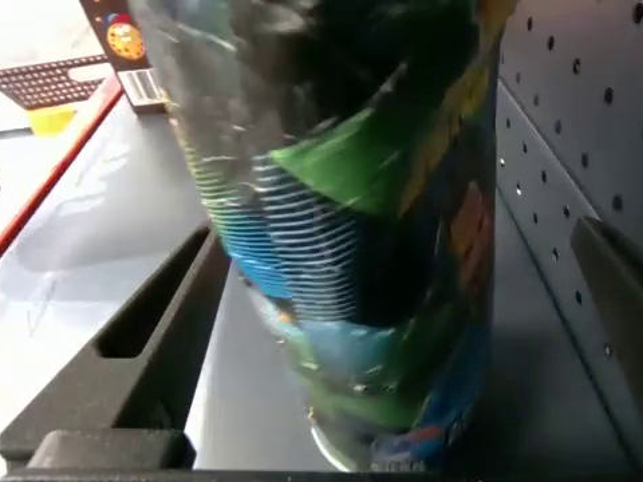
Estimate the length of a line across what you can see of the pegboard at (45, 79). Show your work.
Actual size: about 6.8 cm
Endpoints: (43, 63), (50, 106)
Apparent size = sqrt((50 - 43)^2 + (106 - 63)^2) = 44 px
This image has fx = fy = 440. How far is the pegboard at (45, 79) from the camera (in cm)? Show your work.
Depth = focal length * actual size / apparent size = 440 * 6.8 / 44 = 68.0 cm
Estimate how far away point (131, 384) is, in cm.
7.3
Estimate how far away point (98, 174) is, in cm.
31.4
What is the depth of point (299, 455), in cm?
17.3
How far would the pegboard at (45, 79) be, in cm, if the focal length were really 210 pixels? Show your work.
Depth = focal length * actual size / apparent size = 210 * 6.8 / 44 = 32.5 cm
